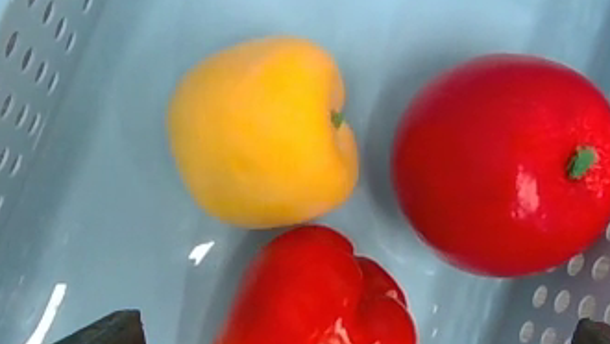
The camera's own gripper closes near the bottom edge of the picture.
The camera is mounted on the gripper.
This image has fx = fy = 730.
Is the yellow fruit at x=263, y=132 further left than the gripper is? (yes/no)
yes
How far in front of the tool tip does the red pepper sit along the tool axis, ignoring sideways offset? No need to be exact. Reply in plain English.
Still 4 cm.
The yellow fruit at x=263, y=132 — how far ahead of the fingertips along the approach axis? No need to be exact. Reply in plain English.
Roughly 9 cm ahead of the tips.
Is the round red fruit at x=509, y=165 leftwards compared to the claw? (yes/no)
no
